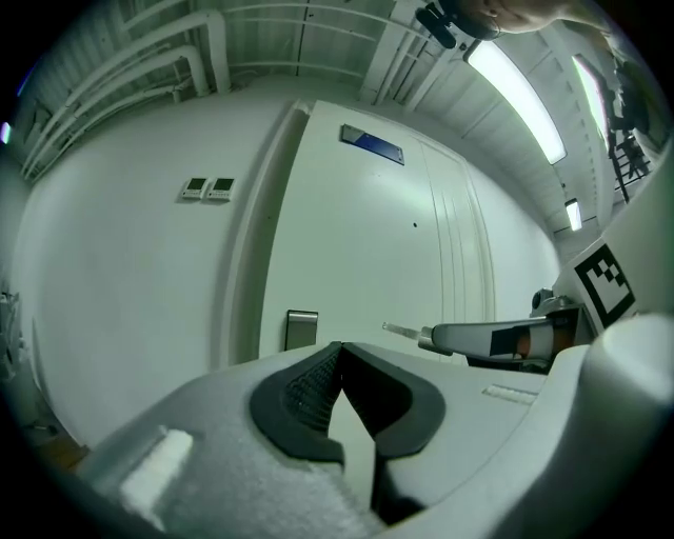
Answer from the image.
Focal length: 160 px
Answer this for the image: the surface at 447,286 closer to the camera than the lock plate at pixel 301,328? no
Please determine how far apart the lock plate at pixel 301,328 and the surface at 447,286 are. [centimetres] around 50.0 centimetres
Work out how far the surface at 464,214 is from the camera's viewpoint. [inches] around 24.9 inches
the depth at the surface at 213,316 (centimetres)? around 33.6 centimetres
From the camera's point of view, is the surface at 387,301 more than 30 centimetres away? yes
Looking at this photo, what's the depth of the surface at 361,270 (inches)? around 16.0 inches
